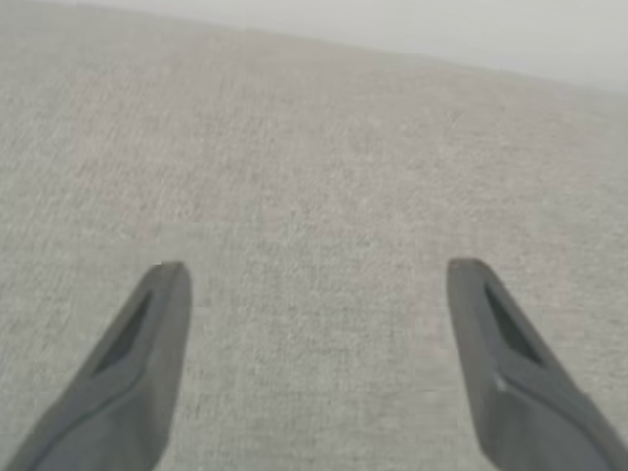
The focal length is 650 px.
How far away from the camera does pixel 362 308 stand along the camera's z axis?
24.5 centimetres

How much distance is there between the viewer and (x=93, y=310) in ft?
0.755

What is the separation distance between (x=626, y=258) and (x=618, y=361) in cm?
6.1

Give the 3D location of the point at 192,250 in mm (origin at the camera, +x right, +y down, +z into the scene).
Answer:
(-47, 6, 255)

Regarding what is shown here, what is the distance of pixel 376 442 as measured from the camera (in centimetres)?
21.0

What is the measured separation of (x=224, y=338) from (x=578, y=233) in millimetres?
167

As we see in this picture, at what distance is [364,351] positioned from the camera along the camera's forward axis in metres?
0.231

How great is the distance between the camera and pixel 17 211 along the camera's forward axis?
26.1cm

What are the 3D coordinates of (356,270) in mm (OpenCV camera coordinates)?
(16, 13, 258)

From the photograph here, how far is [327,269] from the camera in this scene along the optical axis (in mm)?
256

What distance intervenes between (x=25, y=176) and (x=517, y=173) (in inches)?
8.94

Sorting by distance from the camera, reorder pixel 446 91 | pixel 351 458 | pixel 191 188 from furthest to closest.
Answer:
pixel 446 91, pixel 191 188, pixel 351 458

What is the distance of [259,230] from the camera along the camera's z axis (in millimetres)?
267

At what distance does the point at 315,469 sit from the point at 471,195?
0.152 m

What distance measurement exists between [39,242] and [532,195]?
21.8cm

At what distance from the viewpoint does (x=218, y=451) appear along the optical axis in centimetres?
20.2

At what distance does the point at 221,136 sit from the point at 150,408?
0.240 m

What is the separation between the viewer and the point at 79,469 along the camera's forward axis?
0.234 ft

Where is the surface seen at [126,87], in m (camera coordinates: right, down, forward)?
(-0.098, -0.077, 0.337)

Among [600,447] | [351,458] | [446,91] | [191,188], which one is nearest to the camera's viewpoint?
[600,447]

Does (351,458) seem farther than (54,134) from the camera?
No

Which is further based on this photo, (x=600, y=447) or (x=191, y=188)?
(x=191, y=188)

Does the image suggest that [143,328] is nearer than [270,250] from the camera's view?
Yes
